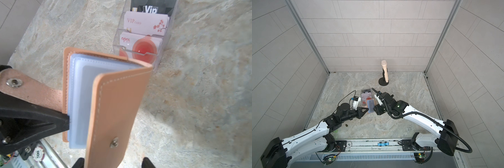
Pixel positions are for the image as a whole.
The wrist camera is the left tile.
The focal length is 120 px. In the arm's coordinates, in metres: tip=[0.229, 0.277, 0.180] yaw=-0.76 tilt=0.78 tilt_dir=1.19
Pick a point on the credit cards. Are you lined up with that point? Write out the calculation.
Credit cards: at (144, 24)
Where the gripper would land if lowered straight down: (126, 152)
Offset right in the image ≈ 0.030 m
Offset up in the image ≈ 0.217 m
Image right, in the arm's axes = (cos(yaw), sin(yaw)) = (cos(-0.76), sin(-0.76)) = (0.725, -0.689)
Image up, in the arm's axes = (-sin(yaw), cos(yaw)) = (0.689, 0.725)
Move = offset right × image right + offset up × image up = 0.030 × (0.725, -0.689) + 0.217 × (0.689, 0.725) = (0.171, 0.137) m
Goal = tip + move = (0.229, 0.277) + (0.171, 0.137) = (0.400, 0.414) m
Distance to move = √(0.171² + 0.137²) = 0.219 m
Lined up (within 0.02 m)? 0.219 ≥ 0.02, so no
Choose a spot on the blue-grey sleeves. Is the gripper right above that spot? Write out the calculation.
Blue-grey sleeves: at (80, 97)
Where the gripper would land if lowered straight down: (126, 152)
Offset right in the image ≈ -0.027 m
Offset up in the image ≈ 0.050 m
Image right, in the arm's axes = (cos(yaw), sin(yaw)) = (cos(-0.76), sin(-0.76)) = (0.725, -0.689)
Image up, in the arm's axes = (-sin(yaw), cos(yaw)) = (0.689, 0.725)
Move = offset right × image right + offset up × image up = -0.027 × (0.725, -0.689) + 0.050 × (0.689, 0.725) = (0.015, 0.055) m
Goal = tip + move = (0.229, 0.277) + (0.015, 0.055) = (0.244, 0.332) m
Distance to move = √(0.015² + 0.055²) = 0.057 m
Lined up (within 0.02 m)? 0.057 ≥ 0.02, so no
